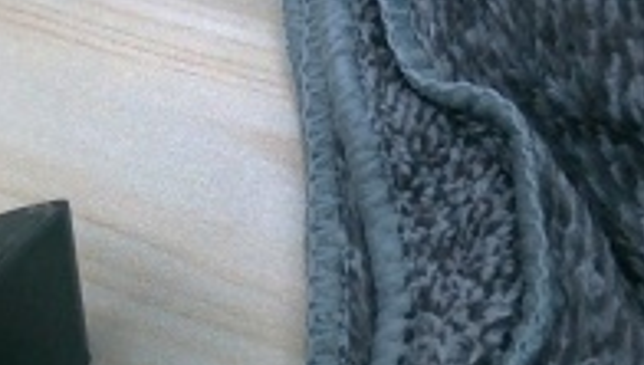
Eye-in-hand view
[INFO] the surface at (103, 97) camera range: 118 mm
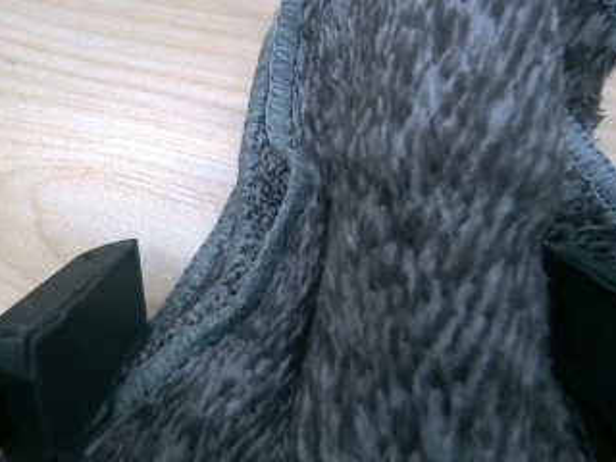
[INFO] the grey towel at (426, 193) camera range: 60 mm
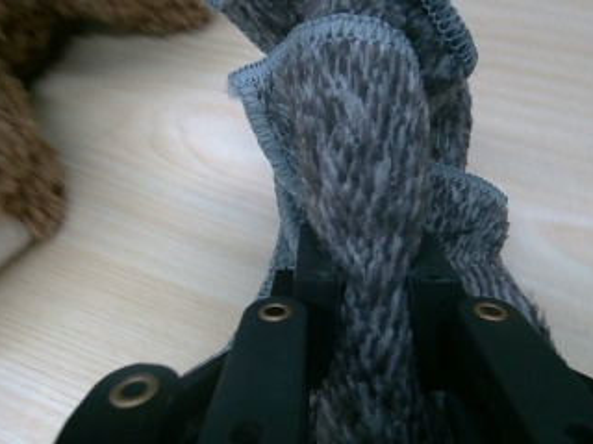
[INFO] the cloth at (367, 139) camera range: 73 mm
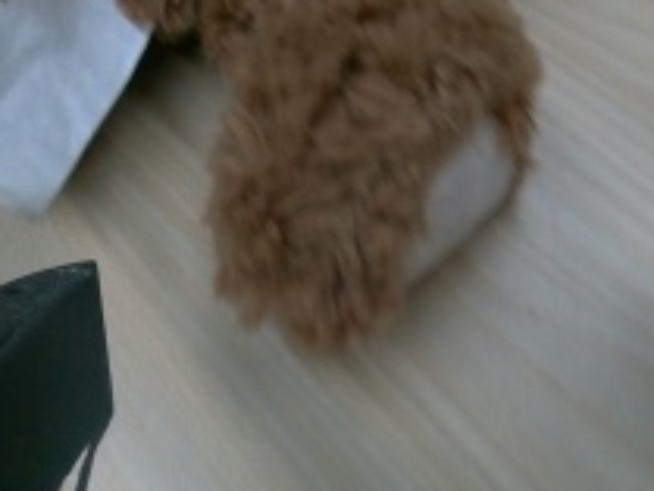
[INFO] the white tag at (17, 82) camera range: 170 mm
